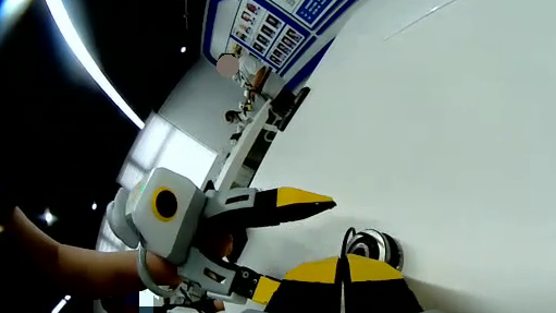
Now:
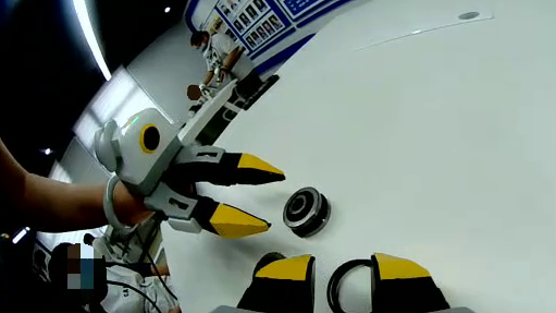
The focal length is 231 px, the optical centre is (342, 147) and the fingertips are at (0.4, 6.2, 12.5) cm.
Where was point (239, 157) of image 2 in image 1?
[276, 194]
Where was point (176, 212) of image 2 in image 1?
[214, 285]
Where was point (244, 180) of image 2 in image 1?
[289, 217]
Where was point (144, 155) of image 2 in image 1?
[164, 224]
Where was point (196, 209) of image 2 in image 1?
[235, 283]
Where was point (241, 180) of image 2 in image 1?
[286, 218]
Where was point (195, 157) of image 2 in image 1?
[224, 206]
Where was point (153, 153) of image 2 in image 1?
[174, 219]
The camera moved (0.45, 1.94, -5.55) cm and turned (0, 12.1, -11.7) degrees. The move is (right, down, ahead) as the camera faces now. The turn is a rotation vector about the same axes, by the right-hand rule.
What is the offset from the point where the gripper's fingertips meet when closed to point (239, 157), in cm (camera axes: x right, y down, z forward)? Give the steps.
Match in image 1: (276, 194)
Lens distortion: too large to triangulate
Depth by eye ≈ 20.5 cm
Right of the camera ≈ -9.8 cm
Down from the camera ≈ 0.9 cm
Offset = (right, down, depth) - fingertips = (-9.8, 0.9, 20.5) - (0.4, 6.2, 12.5) = (-10.2, -5.3, 8.0) cm
Is that point where the fingertips would close? no
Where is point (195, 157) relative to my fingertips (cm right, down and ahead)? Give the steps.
Match in image 1: (224, 206)
Lens distortion: too large to triangulate
Depth by eye ≈ 19.8 cm
Right of the camera ≈ -14.8 cm
Down from the camera ≈ 1.0 cm
Offset = (right, down, depth) - fingertips = (-14.8, 1.0, 19.8) - (0.4, 6.2, 12.5) = (-15.2, -5.2, 7.3) cm
Is that point where the fingertips would close? no
